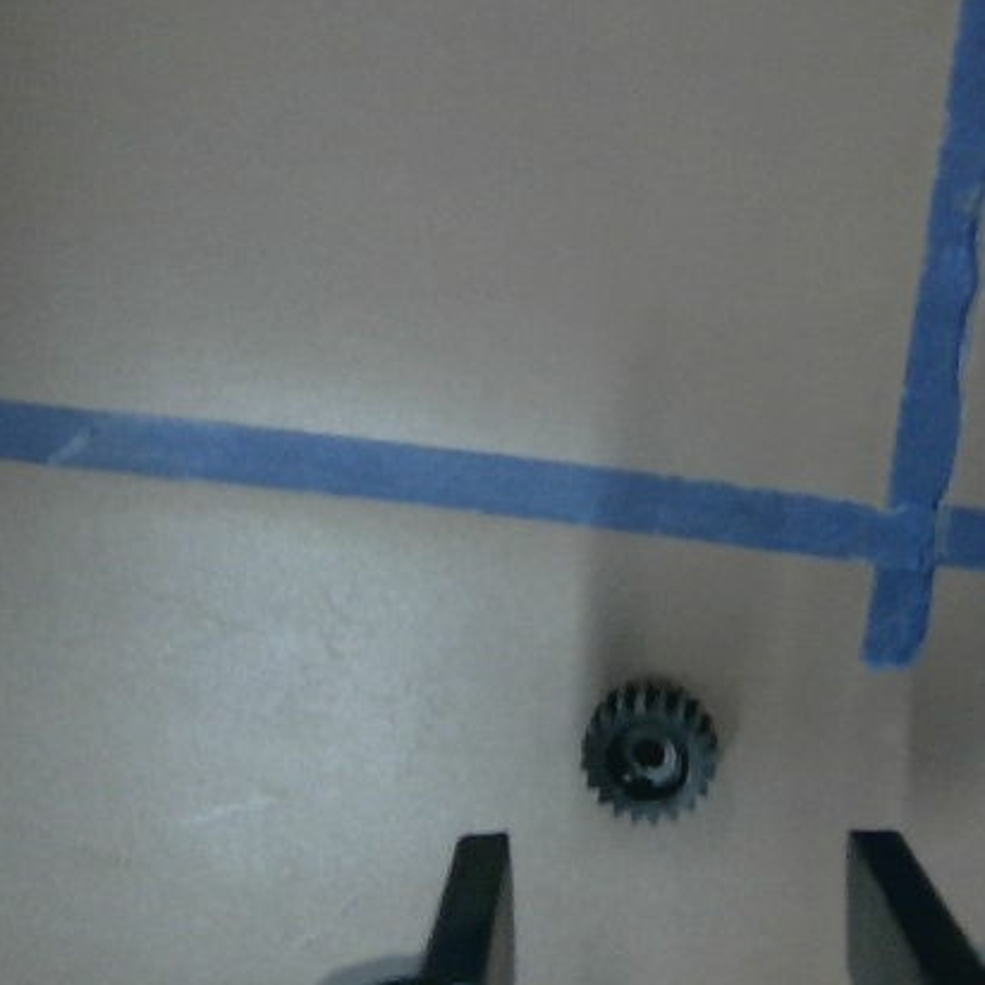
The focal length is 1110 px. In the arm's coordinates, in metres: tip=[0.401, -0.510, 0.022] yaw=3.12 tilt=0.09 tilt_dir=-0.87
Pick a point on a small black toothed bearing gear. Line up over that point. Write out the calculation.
Small black toothed bearing gear: pixel (649, 754)
Spot straight below the gripper: (676, 829)
Gap right in the picture: about -0.004 m
Gap up in the picture: about 0.014 m
Picture right, in the arm's axes = (cos(yaw), sin(yaw)) = (cos(3.12), sin(3.12)) = (-1.000, 0.022)
Picture up, in the arm's axes = (-sin(yaw), cos(yaw)) = (-0.022, -1.000)
Move = gap right * picture right + gap up * picture up = -0.004 * (-1.000, 0.022) + 0.014 * (-0.022, -1.000) = (0.004, -0.014) m
Goal = tip + move = (0.401, -0.510) + (0.004, -0.014) = (0.405, -0.524) m
Distance to move = sqrt(0.004^2 + (-0.014)^2) = 0.015 m
Lined up before the move (within 0.02 m)? 0.015 < 0.02, so yes
